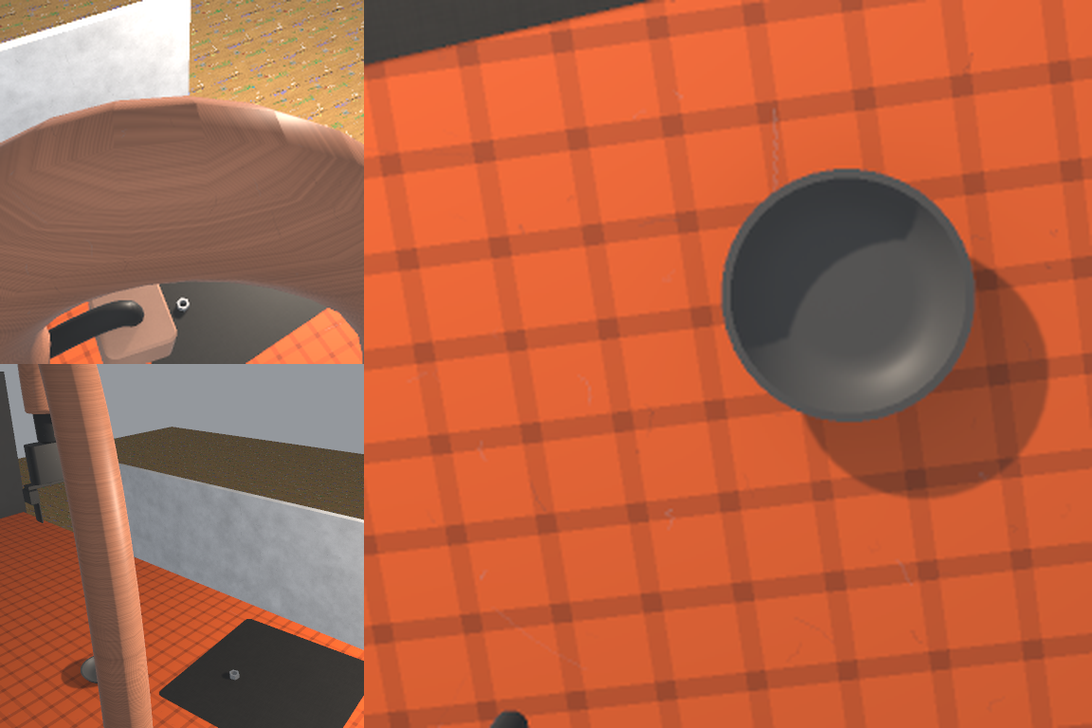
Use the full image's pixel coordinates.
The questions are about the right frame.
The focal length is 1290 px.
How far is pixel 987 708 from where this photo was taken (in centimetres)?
45.5

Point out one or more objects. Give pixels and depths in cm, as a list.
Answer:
- bowl (848, 294): 43.6 cm

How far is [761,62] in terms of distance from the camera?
1.421 feet

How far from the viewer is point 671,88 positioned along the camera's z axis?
440 millimetres

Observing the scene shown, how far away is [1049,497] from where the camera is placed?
44.0 centimetres
